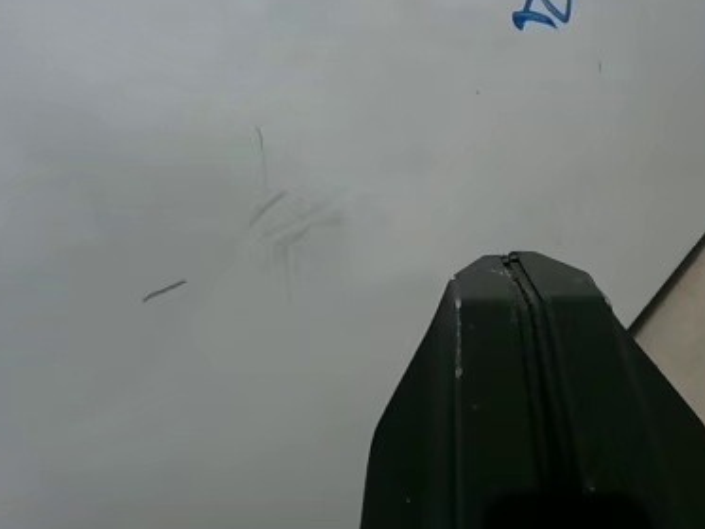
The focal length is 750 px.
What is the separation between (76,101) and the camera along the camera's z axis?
0.109 metres

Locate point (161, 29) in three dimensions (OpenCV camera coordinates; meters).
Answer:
(-0.030, -0.037, 0.117)

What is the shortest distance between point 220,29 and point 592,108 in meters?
0.130

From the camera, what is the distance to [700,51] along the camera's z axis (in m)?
0.275

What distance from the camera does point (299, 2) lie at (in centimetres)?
13.5

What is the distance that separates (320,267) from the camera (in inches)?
5.64

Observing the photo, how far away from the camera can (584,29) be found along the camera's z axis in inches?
8.17

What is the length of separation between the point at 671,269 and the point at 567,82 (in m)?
0.108

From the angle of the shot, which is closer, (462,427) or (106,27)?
(462,427)

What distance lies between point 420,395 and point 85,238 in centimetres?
6.3

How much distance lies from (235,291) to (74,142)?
0.118 feet

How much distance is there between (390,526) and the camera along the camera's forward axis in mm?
62

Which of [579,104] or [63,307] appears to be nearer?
[63,307]

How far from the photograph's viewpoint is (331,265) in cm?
14.5

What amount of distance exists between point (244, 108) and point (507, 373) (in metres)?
0.079

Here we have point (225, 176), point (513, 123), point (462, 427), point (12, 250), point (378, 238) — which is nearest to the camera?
point (462, 427)

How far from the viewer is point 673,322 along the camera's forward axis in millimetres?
260

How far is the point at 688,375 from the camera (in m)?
0.238

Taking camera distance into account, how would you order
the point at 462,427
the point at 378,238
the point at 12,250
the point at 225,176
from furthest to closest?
the point at 378,238, the point at 225,176, the point at 12,250, the point at 462,427

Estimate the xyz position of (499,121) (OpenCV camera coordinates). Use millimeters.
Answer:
(37, -36, 182)

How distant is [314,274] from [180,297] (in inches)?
1.11

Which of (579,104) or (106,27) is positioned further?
(579,104)

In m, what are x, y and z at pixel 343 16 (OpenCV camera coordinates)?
(-0.002, -0.048, 0.143)
